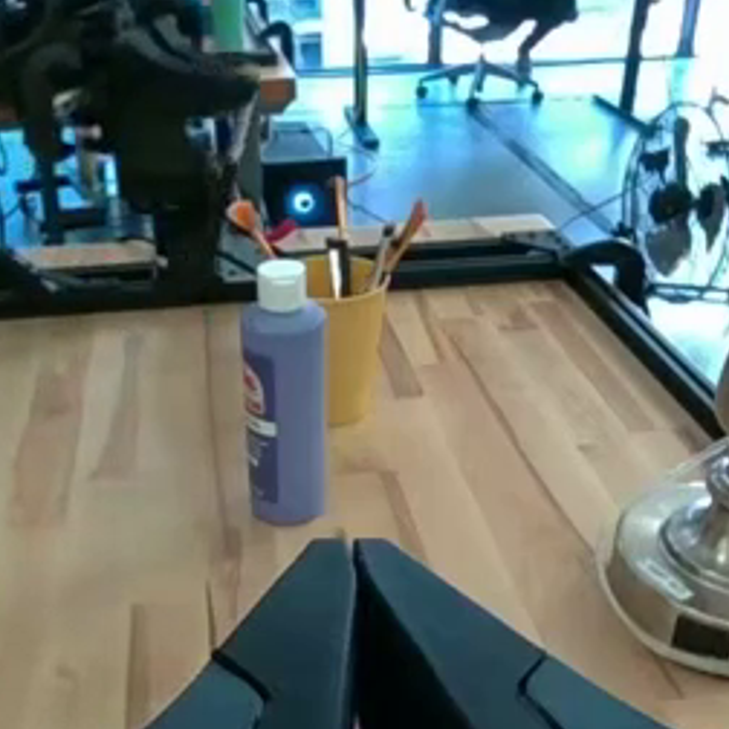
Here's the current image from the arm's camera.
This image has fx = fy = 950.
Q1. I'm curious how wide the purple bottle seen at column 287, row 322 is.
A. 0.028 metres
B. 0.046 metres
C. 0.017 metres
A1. B

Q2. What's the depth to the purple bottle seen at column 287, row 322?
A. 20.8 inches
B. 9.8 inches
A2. A

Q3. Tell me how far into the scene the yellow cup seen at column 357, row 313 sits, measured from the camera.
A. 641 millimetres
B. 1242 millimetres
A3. A

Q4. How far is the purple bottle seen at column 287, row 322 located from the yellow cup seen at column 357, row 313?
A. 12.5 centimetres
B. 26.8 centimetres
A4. A

